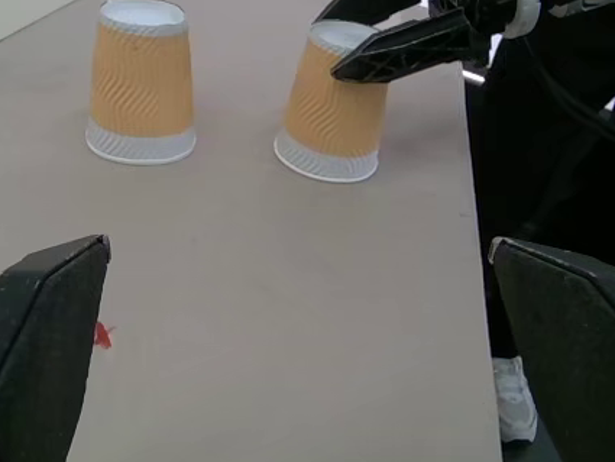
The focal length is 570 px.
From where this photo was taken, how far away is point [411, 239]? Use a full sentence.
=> In this image, the depth of point [411, 239] is roughly 341 mm.
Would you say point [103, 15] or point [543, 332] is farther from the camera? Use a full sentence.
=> Comparing point [103, 15] with point [543, 332], the object at greater depth is point [103, 15].
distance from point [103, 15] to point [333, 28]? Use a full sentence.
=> The estimated distance from point [333, 28] to point [103, 15] is 141 mm.
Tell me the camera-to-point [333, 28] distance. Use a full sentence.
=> The estimated depth of point [333, 28] from the camera is 360 mm.
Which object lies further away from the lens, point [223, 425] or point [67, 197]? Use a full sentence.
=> Between point [223, 425] and point [67, 197], the more distant from the lens is point [67, 197].
